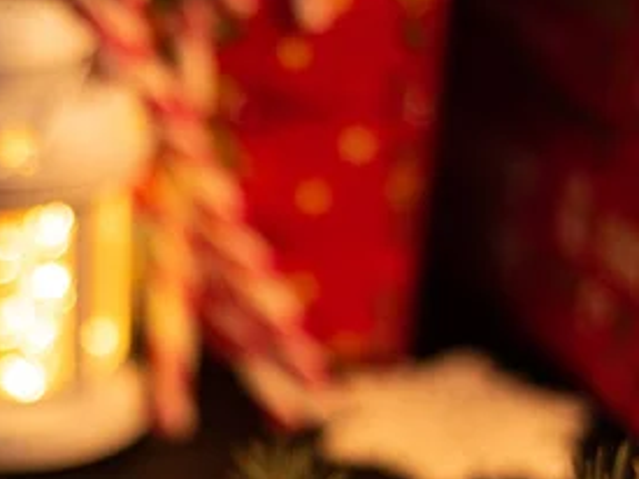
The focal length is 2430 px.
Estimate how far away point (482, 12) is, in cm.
80.6
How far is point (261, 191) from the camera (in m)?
0.76
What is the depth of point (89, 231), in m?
0.71
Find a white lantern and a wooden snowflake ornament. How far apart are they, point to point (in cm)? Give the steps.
White lantern: at (15, 236), depth: about 69.6 cm
Wooden snowflake ornament: at (456, 426), depth: about 73.6 cm
Offset across the image: about 14.2 cm
Depth offset = 73.6 - 69.6 = 4.0 cm
Straight-line distance = sqrt(offset across the image^2 + depth offset^2) = sqrt(14.2^2 + 4.0^2) = 14.8 cm
